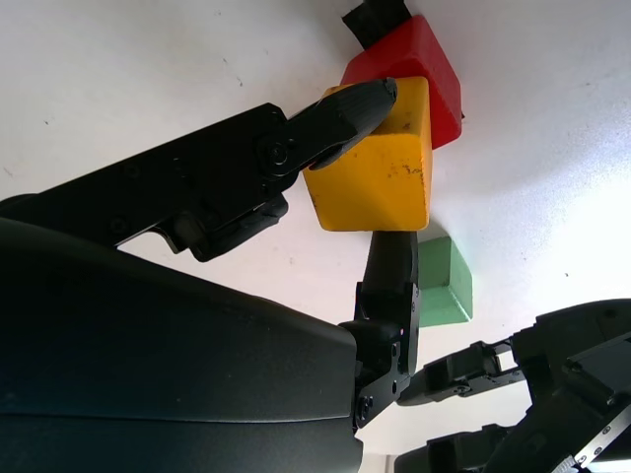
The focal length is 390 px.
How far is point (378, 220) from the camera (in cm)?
15.8
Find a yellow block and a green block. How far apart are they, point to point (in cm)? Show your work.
Yellow block: at (376, 187), depth ≈ 14.7 cm
Green block: at (446, 283), depth ≈ 27.5 cm
Difference across the image ≈ 8.5 cm
Depth difference = 27.5 - 14.7 = 12.8 cm
Straight-line distance = √(difference across the image² + depth difference²) = √(8.5² + 12.8²) = 15.4 cm
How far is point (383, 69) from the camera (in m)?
0.170
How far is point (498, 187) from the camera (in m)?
0.257
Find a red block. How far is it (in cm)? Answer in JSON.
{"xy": [410, 51], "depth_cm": 16.4}
